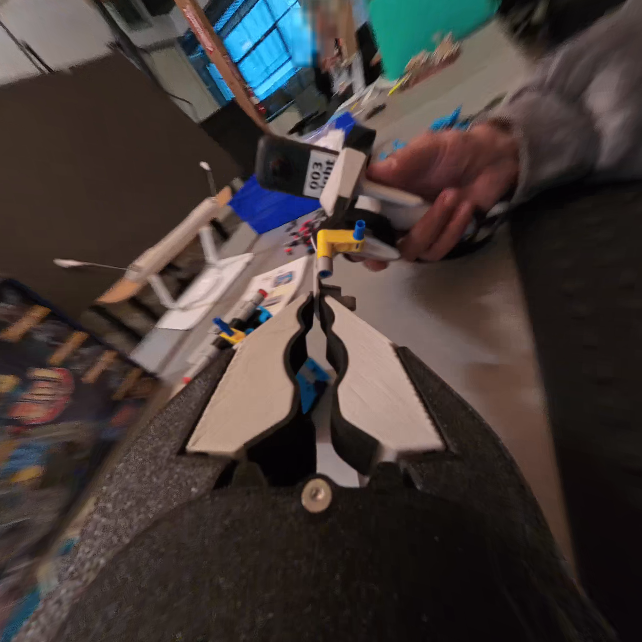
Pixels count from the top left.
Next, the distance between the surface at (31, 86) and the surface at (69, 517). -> The estimated distance from the surface at (69, 517) to the surface at (31, 86) is 24.5 in.
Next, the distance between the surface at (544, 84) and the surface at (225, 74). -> The estimated distance from the surface at (225, 74) to the surface at (544, 84) is 193.7 in.
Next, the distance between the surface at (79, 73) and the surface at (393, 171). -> The estimated distance from the surface at (393, 171) to the surface at (79, 73) is 24.4 in.
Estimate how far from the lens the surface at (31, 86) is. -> Along the camera's viewing axis, the surface at (31, 86) is 16.5 in out.
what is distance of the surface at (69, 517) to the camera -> The surface at (69, 517) lies at roughly 12.4 in from the camera.
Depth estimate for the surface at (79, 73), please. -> In camera coordinates, the surface at (79, 73) has a depth of 18.0 in.
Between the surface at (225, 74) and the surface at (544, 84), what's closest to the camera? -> Comparing the surface at (225, 74) with the surface at (544, 84), the nearer to the camera is the surface at (544, 84).
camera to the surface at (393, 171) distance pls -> From where the picture was taken, the surface at (393, 171) is about 7.3 in away.
